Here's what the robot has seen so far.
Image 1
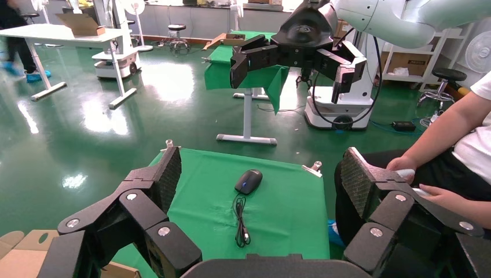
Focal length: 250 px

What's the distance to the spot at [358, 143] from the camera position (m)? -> I'd estimate 2.77 m.
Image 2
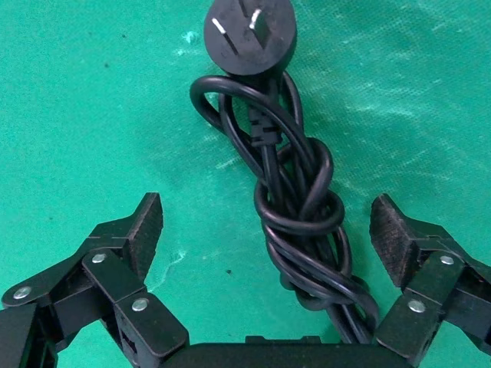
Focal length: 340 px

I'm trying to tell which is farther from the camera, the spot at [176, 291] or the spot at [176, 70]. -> The more distant is the spot at [176, 291].
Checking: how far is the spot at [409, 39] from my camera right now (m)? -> Around 0.15 m.
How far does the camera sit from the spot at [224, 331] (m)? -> 0.19 m or so.
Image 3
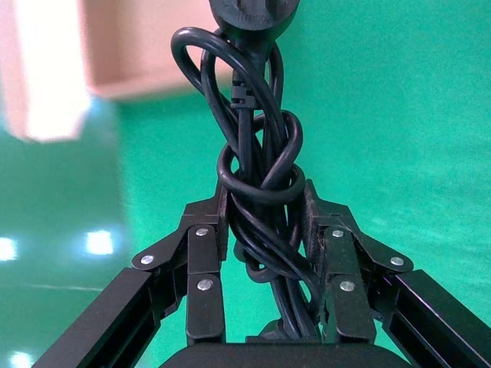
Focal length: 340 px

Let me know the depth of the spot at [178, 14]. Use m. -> The depth is 0.35 m.
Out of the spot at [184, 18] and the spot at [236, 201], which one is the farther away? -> The farther one is the spot at [184, 18].
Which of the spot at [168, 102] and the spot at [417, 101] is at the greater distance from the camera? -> Farther: the spot at [168, 102]
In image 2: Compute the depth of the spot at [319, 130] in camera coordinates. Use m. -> Roughly 0.17 m.
